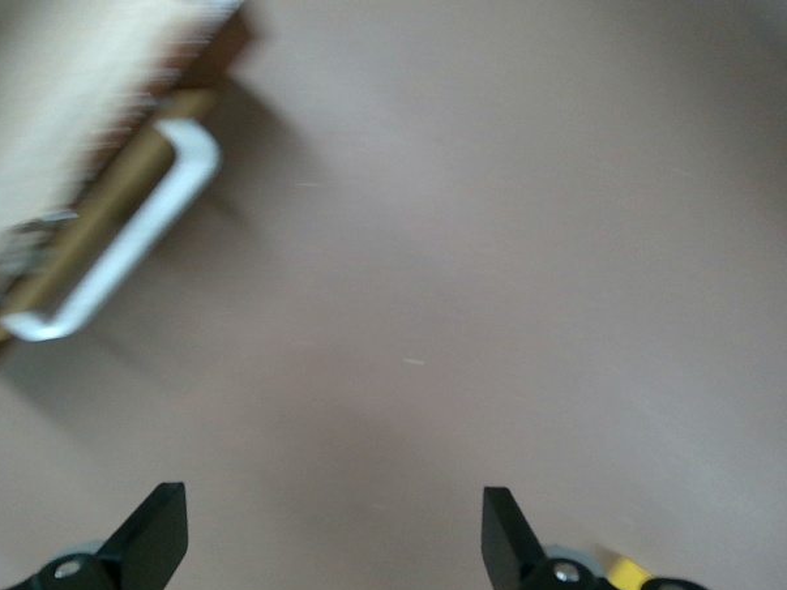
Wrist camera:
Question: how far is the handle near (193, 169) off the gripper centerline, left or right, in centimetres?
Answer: left: 10.0 cm

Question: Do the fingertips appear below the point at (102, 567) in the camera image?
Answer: no

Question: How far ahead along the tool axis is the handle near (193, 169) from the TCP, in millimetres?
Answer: about 171 mm

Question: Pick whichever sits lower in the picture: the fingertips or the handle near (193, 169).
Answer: the fingertips

